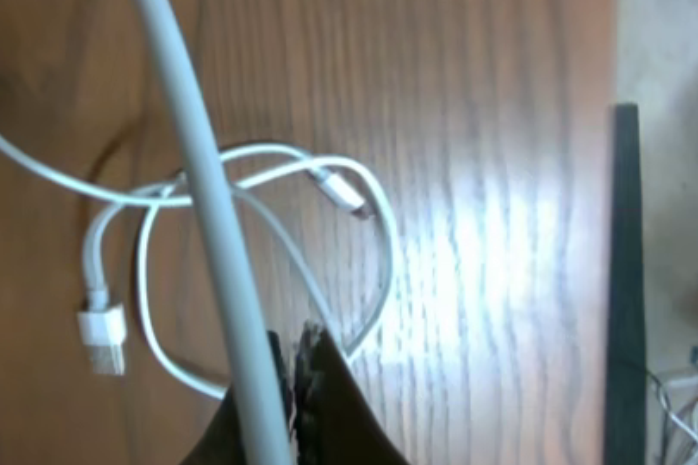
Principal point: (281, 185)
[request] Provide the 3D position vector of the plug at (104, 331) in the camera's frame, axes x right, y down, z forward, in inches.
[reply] [-2.7, 2.2, 8.5]
